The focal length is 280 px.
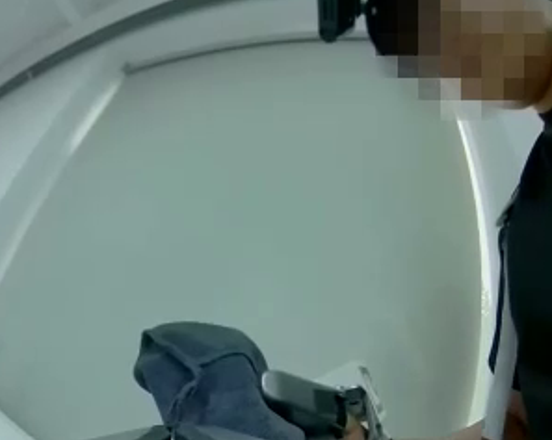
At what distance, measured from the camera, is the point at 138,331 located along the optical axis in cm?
63.7

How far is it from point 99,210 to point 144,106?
0.643 m

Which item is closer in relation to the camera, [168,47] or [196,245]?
[196,245]

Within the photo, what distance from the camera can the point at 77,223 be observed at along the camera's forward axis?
882 millimetres

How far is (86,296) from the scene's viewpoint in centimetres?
70.4

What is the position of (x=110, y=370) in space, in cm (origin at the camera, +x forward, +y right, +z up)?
(57.0, -41.1, -39.1)

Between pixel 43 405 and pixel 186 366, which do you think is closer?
pixel 186 366

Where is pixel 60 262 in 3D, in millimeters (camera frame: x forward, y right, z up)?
(783, -743, -123)

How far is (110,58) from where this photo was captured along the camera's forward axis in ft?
4.775

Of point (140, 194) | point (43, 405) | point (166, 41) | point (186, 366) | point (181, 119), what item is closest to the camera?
point (186, 366)

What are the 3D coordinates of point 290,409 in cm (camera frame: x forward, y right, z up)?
(17.8, 1.9, -13.1)

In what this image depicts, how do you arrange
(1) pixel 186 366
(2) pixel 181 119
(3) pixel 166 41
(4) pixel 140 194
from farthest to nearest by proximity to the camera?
1. (3) pixel 166 41
2. (2) pixel 181 119
3. (4) pixel 140 194
4. (1) pixel 186 366

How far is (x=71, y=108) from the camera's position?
1.183m

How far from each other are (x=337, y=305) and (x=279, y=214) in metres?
0.299

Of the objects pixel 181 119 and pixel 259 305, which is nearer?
pixel 259 305

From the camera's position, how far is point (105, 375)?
56.0 cm

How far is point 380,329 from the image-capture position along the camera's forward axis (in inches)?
25.30

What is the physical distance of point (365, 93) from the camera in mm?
1137

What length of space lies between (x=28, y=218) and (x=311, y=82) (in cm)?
133.5

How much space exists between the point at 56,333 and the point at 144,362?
0.759 meters

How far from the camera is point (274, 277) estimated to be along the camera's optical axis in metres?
0.725

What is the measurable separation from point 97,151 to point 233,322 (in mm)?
1022

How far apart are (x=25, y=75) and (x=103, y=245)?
83.25 inches
